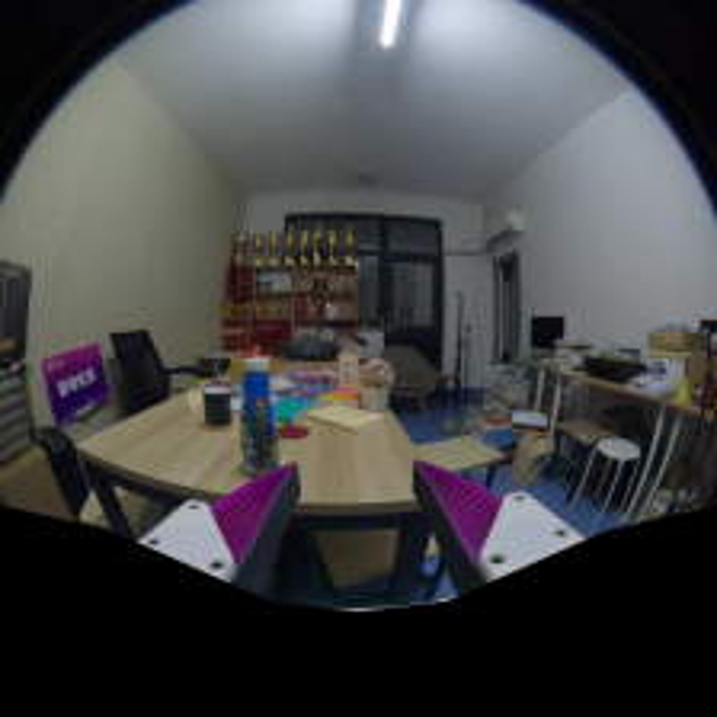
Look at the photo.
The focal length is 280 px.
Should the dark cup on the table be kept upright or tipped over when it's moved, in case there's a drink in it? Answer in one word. Upright
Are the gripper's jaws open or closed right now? They are open.
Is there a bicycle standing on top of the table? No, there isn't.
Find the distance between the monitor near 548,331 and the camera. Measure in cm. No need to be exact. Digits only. 240
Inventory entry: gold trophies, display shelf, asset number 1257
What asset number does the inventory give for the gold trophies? Asset number 1257
